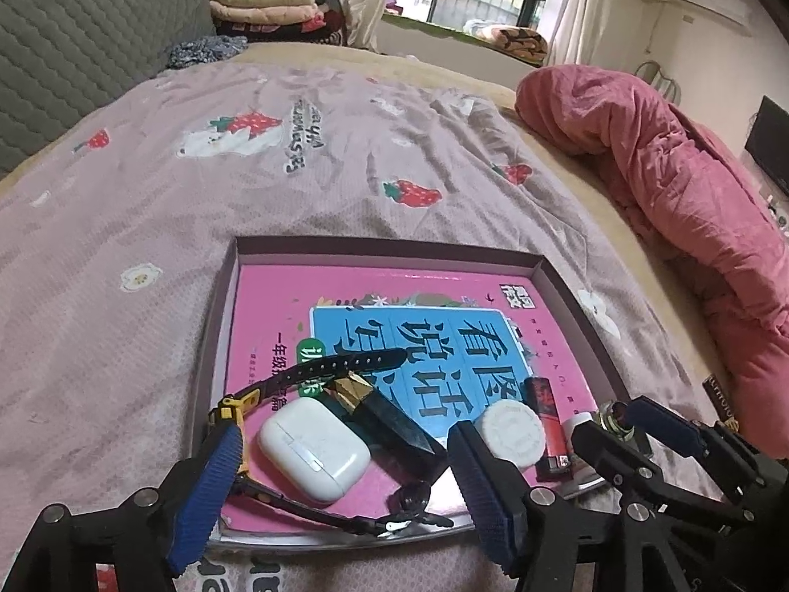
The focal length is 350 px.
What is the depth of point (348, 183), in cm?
37.0
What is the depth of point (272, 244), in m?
0.276
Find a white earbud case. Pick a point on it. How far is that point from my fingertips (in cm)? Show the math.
Where the fingertips would meet: pixel (347, 424), depth ≈ 13.1 cm
White earbud case: pixel (314, 450), depth ≈ 17.4 cm
Ahead = object depth - fingertip depth = 17.4 - 13.1 = 4.3 cm
Right of the fingertips ≈ -1.7 cm
Down from the fingertips ≈ 2.6 cm
Total distance = √(ahead² + right² + down²) = √(4.3² + (-1.7)² + 2.6²) = 5.3 cm
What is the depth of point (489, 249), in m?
0.306
